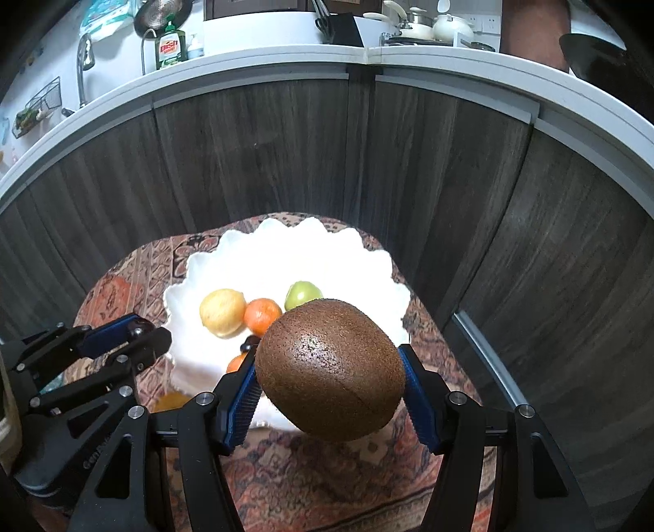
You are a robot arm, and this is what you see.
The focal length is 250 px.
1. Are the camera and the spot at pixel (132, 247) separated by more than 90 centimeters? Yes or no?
No
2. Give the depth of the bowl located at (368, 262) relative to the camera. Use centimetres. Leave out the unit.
31.9
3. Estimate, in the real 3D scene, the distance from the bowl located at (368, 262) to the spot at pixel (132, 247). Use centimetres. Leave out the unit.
55.8
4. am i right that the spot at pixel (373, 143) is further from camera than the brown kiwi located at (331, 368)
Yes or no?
Yes
